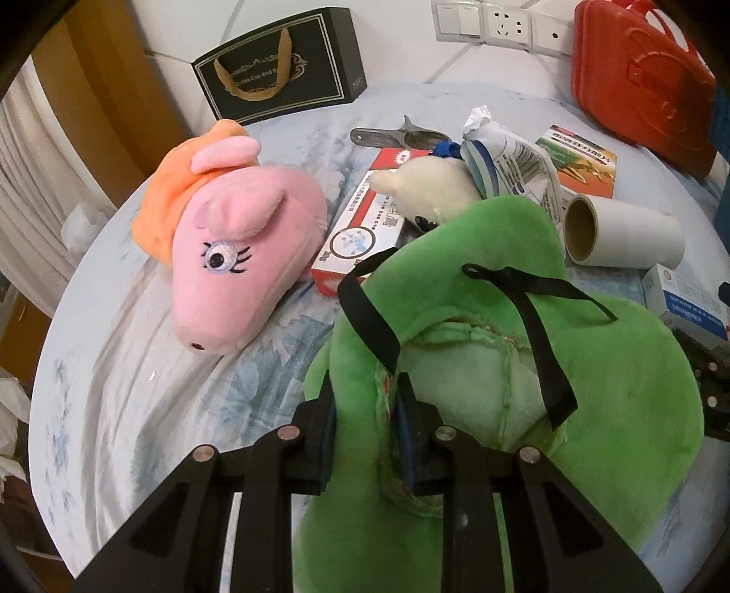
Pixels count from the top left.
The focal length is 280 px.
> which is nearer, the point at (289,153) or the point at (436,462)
The point at (436,462).
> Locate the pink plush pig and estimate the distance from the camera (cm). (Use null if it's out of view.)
(242,256), 11.6 cm
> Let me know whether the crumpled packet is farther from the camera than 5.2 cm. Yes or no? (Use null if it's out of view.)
Yes.
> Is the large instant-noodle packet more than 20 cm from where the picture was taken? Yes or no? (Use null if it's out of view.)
null
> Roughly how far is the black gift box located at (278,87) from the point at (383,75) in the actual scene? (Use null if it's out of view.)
18.8 cm.
